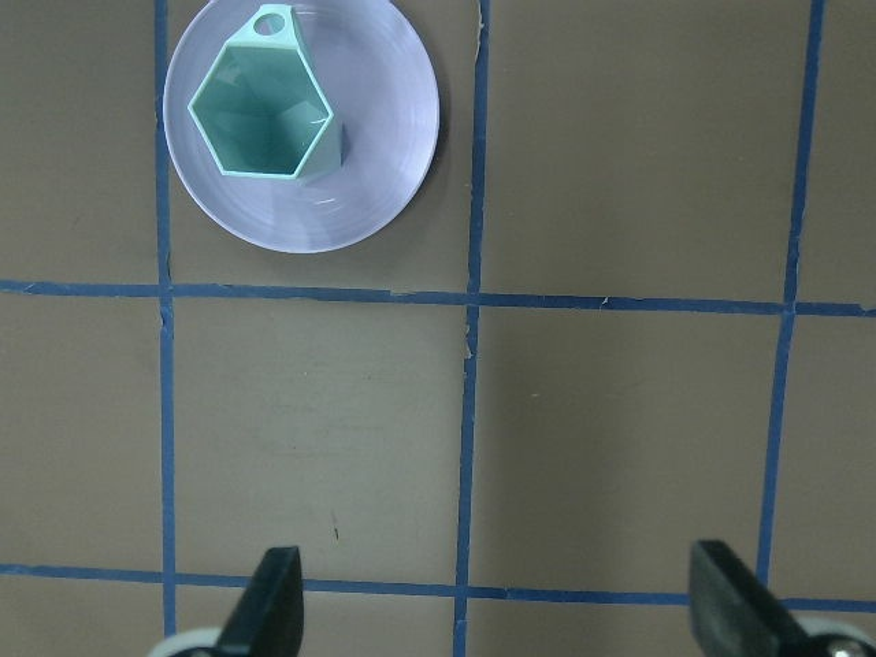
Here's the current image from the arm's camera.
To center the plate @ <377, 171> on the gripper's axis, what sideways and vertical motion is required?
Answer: Go 2.5 inches left and 5.6 inches up.
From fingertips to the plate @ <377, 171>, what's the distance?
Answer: My estimate: 14.7 inches.
